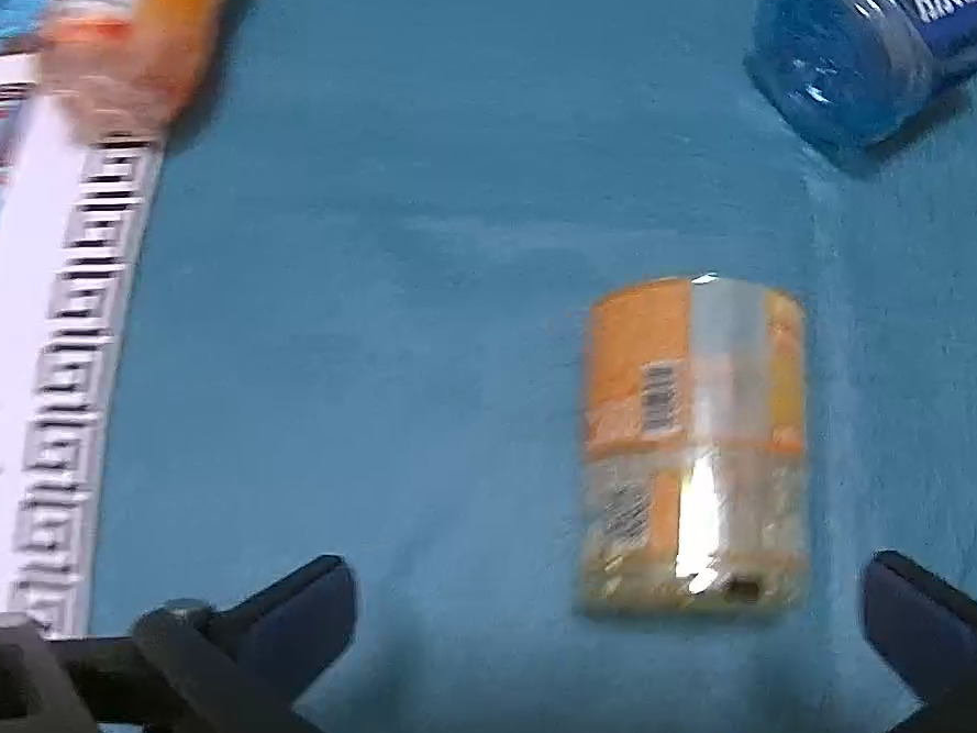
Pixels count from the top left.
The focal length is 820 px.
Can you estimate how far the teal cloth near (x=461, y=165) is from the orange-labelled cup near (x=697, y=451)? A rough figure will do. Reply in plain English. The distance separating the orange-labelled cup and the teal cloth is roughly 133 millimetres.
Compare the depth of the orange-labelled cup and the teal cloth. Which is farther? Reply in plain English. Between the orange-labelled cup and the teal cloth, the more distant from the lens is the teal cloth.
Does the orange-labelled cup fit in 100 millimetres of space side to side? yes
Guess the length of the orange-labelled cup. A rough figure will do. Reply in plain English. Physically, the orange-labelled cup is about 80 millimetres in length.
